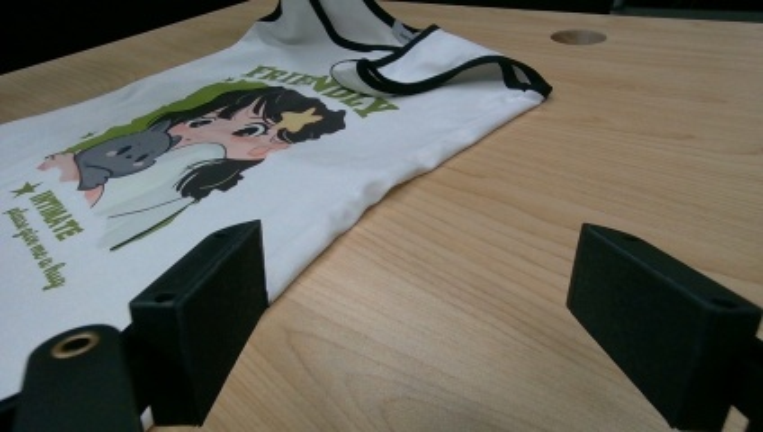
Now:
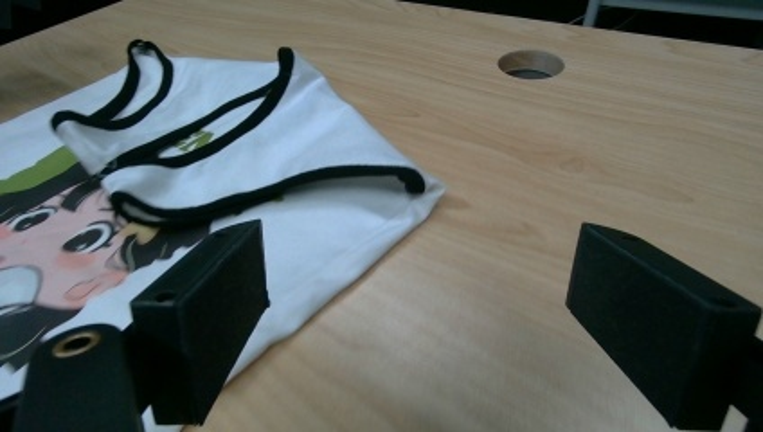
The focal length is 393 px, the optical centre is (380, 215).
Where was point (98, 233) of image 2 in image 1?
[254, 128]
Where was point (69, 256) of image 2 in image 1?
[240, 138]
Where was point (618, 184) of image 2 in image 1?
[664, 95]
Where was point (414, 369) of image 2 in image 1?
[529, 185]
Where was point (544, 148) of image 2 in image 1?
[600, 80]
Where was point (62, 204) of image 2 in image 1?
[218, 116]
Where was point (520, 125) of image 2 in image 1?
[578, 68]
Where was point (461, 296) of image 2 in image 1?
[554, 151]
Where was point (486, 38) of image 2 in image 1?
[537, 24]
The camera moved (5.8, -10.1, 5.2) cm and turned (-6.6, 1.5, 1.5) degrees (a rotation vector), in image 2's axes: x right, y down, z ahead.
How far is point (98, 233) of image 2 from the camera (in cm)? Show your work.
Same point in image 1: (254, 128)
Lens distortion: small
With the camera's turn undone = (254, 128) rotated by (6.6, -1.5, -1.5) degrees = (235, 82)
Parallax in y = 82 − 233 = -151 px
Pixels from centre = 82 − 215 = -133 px
Depth = (focal length × move down − pixels from centre × move ahead) ÷ parallax = (393 × (-10.1) − (-133) × 5.2) ÷ (-151) = (-3969.3 − (-691.6)) ÷ (-151) = -3277.7 ÷ (-151) = 21.7 cm
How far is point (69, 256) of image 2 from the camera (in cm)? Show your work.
Same point in image 1: (240, 138)
Lens distortion: small
With the camera's turn undone = (240, 138) rotated by (6.6, -1.5, -1.5) degrees = (221, 93)
Parallax in y = 93 − 256 = -163 px
Pixels from centre = 93 − 215 = -122 px
Depth = (focal length × move down − pixels from centre × move ahead) ÷ parallax = (393 × (-10.1) − (-122) × 5.2) ÷ (-163) = (-3969.3 − (-634.4)) ÷ (-163) = -3334.9 ÷ (-163) = 20.5 cm
